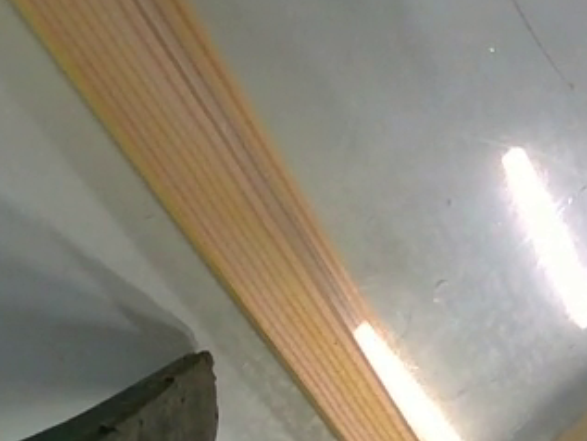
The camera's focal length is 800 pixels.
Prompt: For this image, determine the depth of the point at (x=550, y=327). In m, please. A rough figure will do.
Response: The camera is 0.19 m from the point at (x=550, y=327).

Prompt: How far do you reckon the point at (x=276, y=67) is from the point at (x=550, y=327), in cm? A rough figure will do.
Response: 10 cm or so.

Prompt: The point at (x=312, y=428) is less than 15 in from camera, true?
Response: Yes.

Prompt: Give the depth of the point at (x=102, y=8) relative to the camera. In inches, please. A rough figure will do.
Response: The depth is 5 in.

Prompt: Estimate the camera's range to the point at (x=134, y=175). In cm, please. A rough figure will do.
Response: I'd estimate 14 cm.

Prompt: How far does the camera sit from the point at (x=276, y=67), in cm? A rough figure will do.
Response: That's 14 cm.

